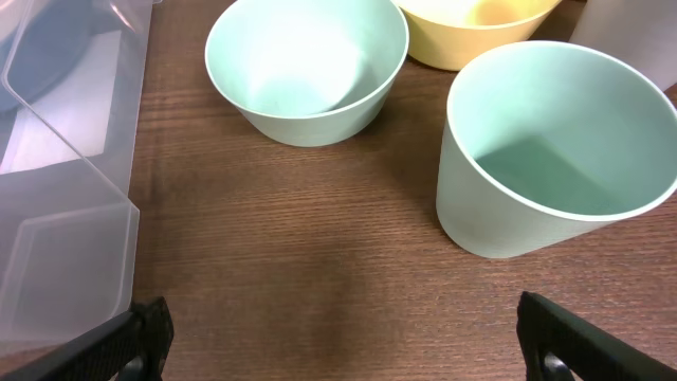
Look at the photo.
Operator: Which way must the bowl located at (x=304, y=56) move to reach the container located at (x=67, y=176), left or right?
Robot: left
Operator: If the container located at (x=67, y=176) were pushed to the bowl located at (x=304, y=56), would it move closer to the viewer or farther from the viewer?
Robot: farther
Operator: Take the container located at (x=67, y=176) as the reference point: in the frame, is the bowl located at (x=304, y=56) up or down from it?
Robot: up
